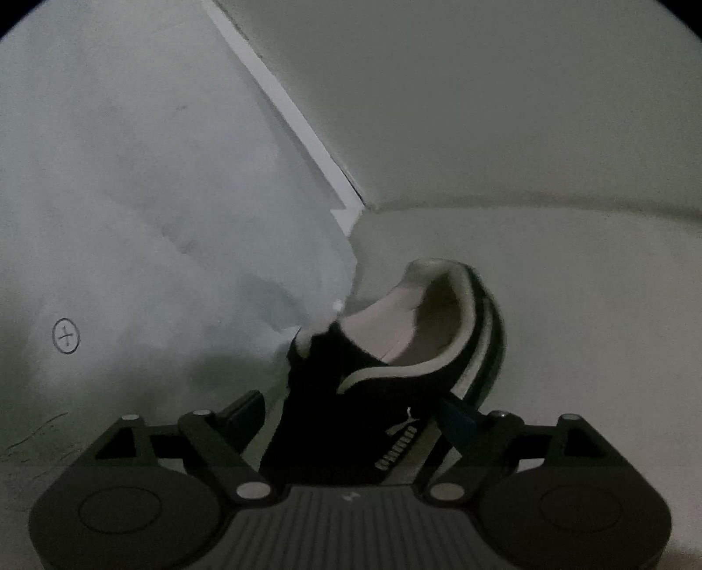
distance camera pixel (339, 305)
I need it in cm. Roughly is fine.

29 cm

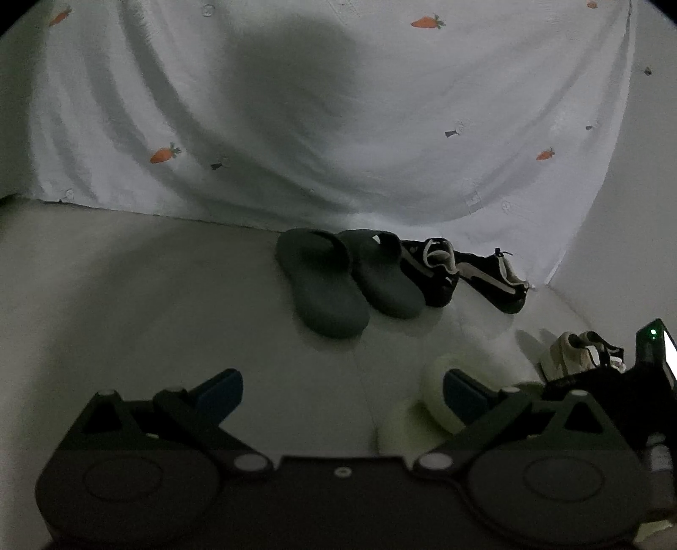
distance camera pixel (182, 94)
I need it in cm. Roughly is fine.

44 cm

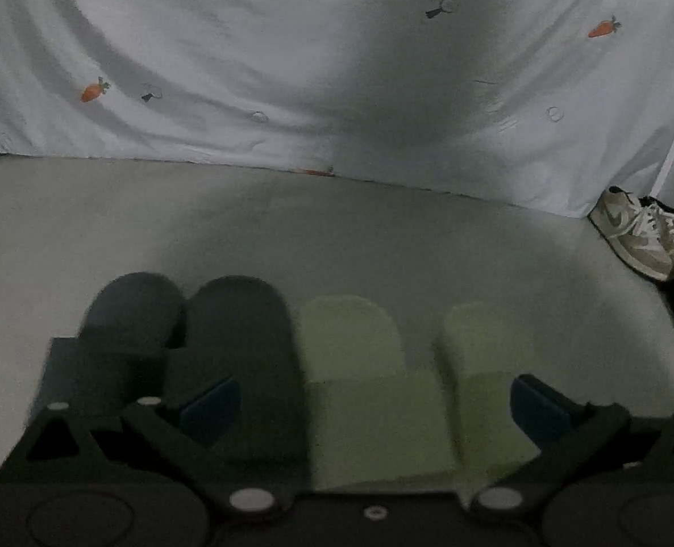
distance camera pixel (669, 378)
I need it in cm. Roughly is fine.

39 cm

